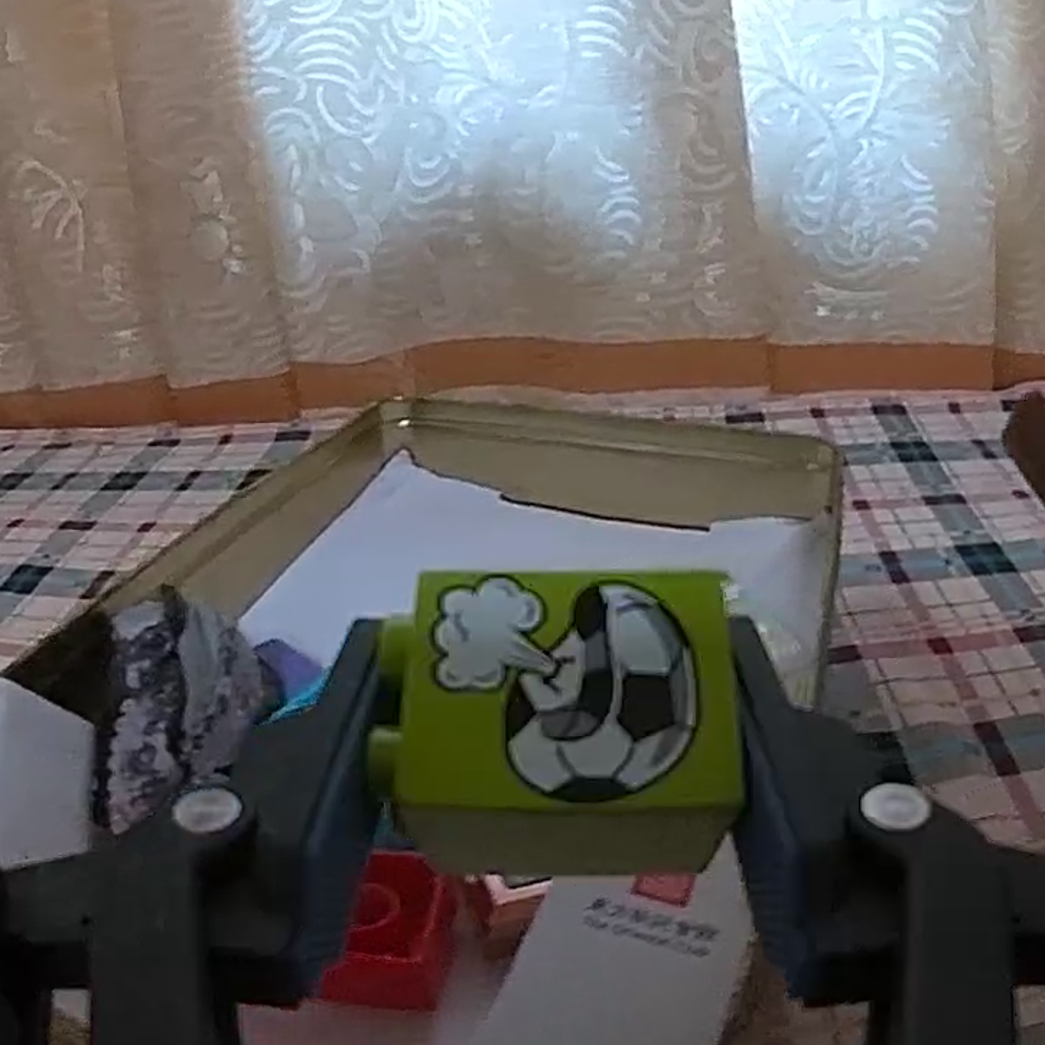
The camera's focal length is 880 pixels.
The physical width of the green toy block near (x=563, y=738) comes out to 0.038 meters.
